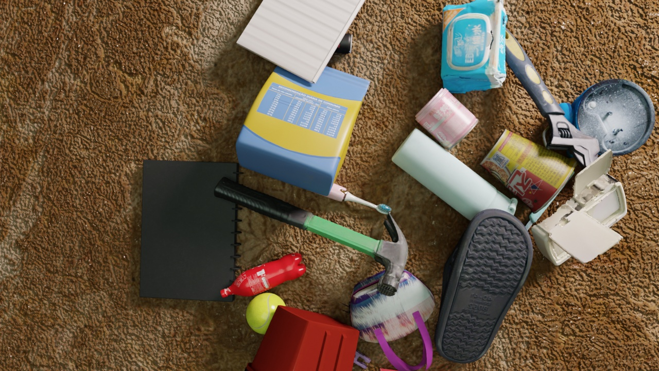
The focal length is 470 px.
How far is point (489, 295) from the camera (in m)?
0.706
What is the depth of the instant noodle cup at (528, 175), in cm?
73.2
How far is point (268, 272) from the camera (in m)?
0.748
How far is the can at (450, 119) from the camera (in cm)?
74.4
